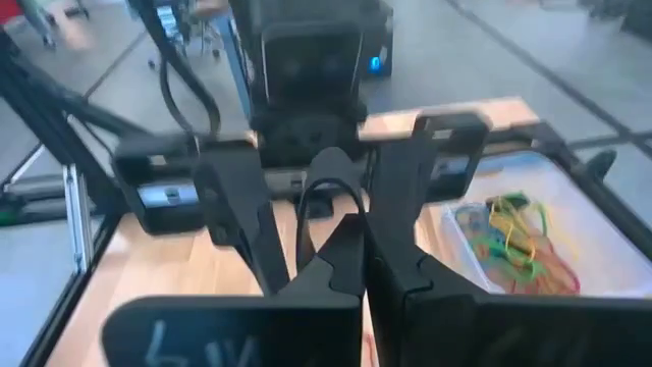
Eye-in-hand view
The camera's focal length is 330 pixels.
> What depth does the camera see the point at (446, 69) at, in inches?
The depth of the point at (446, 69) is 100in.
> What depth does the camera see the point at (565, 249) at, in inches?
The depth of the point at (565, 249) is 16in.
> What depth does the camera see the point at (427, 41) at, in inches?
The depth of the point at (427, 41) is 117in.
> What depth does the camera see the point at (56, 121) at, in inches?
The depth of the point at (56, 121) is 17in.
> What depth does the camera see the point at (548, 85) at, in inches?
The depth of the point at (548, 85) is 87in.
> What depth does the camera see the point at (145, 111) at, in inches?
The depth of the point at (145, 111) is 99in.
